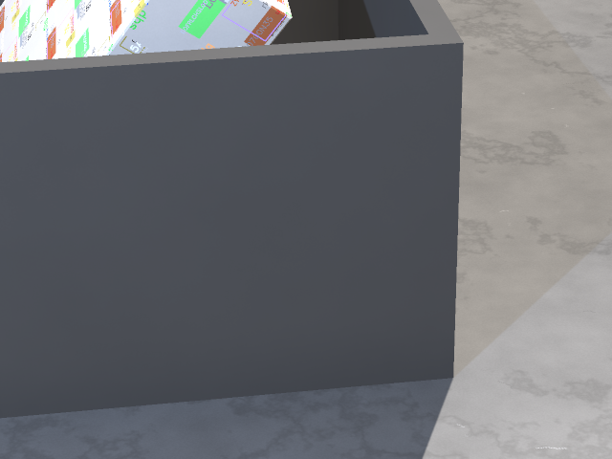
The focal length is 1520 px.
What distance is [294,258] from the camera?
0.68 metres

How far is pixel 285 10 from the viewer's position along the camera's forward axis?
66.8 centimetres

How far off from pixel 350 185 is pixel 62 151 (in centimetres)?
12.6

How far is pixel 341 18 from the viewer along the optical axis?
92.2cm

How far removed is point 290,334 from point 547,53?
0.47 metres

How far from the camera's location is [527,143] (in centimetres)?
95.7

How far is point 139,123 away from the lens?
2.109 feet

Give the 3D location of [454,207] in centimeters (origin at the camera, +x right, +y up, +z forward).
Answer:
(6.7, 1.0, 68.1)

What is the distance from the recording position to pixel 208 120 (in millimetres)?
646

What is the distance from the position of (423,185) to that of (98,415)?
184 mm

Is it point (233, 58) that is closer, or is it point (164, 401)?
point (233, 58)

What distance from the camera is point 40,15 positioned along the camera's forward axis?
2.584 ft

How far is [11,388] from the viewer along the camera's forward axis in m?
0.69

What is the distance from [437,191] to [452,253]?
33mm

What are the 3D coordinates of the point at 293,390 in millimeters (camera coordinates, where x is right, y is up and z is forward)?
(-6, -76, 716)

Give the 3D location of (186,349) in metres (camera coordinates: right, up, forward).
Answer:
(-0.055, -0.055, 0.698)

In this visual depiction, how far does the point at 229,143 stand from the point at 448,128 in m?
0.10

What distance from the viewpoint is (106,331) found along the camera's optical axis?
68.8 centimetres

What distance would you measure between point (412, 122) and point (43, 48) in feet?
0.68

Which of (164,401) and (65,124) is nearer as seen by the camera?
(65,124)

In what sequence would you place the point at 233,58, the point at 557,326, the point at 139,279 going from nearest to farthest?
the point at 233,58 < the point at 139,279 < the point at 557,326

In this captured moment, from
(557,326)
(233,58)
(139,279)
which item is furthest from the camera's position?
(557,326)
